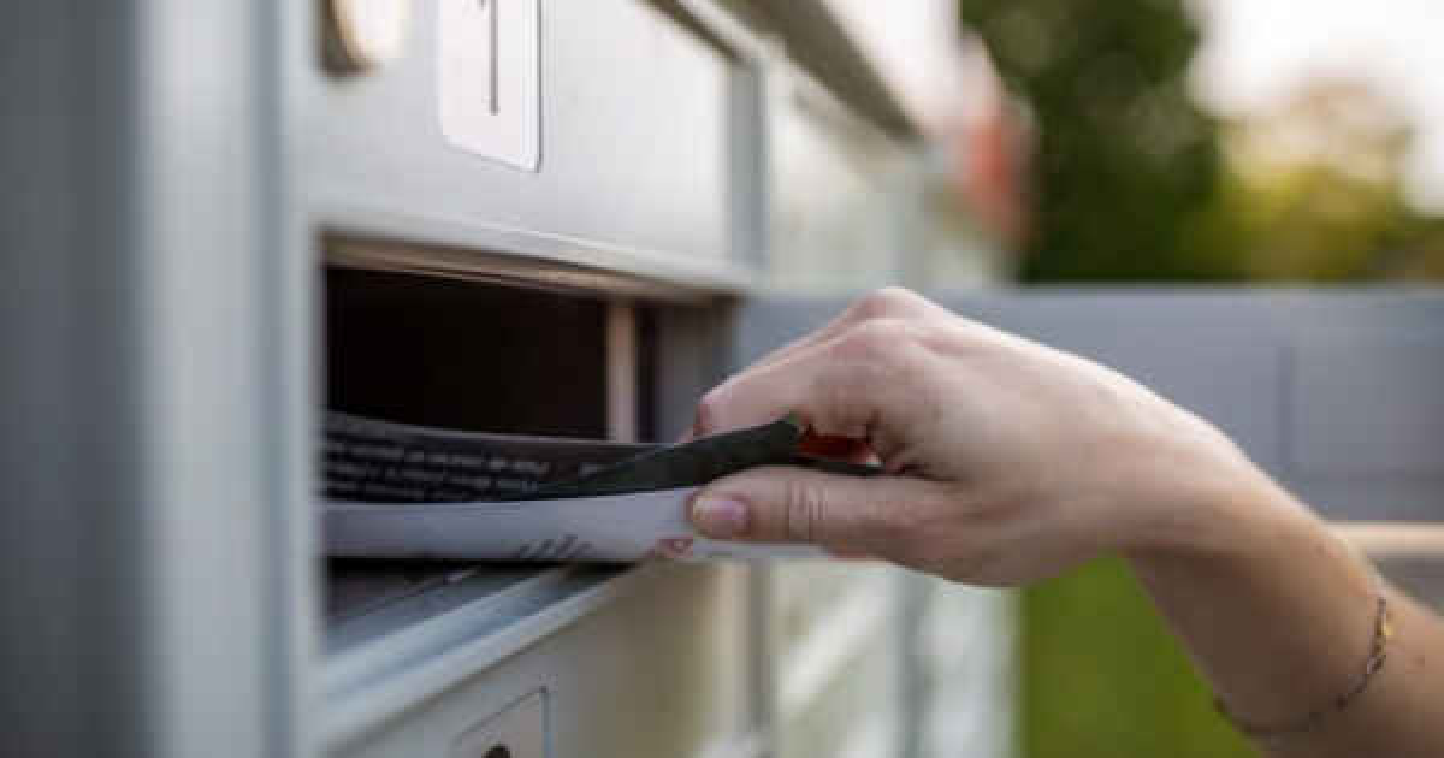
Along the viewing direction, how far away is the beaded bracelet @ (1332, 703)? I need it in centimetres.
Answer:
About 66.5 cm
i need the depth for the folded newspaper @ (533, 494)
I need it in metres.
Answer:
About 0.628 m
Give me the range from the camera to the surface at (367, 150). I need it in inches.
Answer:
About 21.1 in
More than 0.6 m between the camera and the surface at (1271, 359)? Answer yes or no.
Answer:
Yes
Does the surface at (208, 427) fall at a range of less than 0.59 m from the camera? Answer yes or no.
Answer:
Yes
